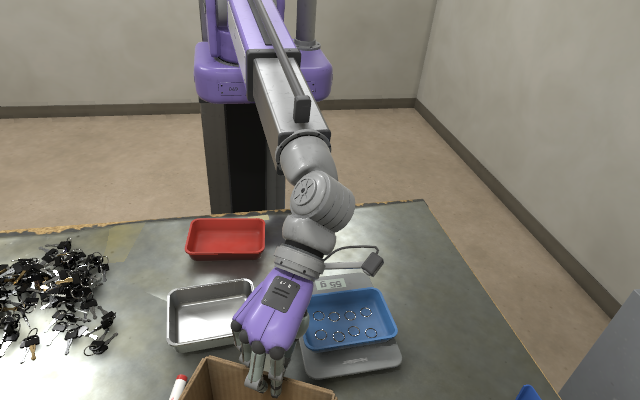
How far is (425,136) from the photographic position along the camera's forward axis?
3210mm

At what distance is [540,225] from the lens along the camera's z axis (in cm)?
225.4

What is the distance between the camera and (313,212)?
1.676 feet

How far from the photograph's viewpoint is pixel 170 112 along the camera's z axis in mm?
3208

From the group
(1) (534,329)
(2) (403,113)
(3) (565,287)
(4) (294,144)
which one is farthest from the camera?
(2) (403,113)

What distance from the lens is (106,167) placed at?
2.572 meters

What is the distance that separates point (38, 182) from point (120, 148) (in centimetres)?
52.3

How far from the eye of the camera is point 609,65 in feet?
5.901

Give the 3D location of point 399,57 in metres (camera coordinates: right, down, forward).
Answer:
(0.629, -1.127, 3.349)

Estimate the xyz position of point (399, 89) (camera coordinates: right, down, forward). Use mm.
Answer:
(660, -917, 3514)

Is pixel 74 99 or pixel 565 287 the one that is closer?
pixel 565 287

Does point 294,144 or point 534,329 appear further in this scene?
point 534,329

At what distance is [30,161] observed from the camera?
256.8 cm

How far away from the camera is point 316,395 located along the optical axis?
510 millimetres

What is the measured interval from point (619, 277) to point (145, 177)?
8.107ft

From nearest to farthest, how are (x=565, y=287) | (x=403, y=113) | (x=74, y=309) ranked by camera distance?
1. (x=74, y=309)
2. (x=565, y=287)
3. (x=403, y=113)

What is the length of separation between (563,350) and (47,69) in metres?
3.399

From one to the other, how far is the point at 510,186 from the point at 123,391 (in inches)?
92.19

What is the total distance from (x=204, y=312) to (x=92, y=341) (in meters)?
0.188

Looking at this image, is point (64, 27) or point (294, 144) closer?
point (294, 144)

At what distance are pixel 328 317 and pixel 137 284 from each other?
1.267 feet

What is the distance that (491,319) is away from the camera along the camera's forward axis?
83.1 centimetres

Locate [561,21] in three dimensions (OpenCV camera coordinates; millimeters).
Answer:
(1159, -857, 2032)
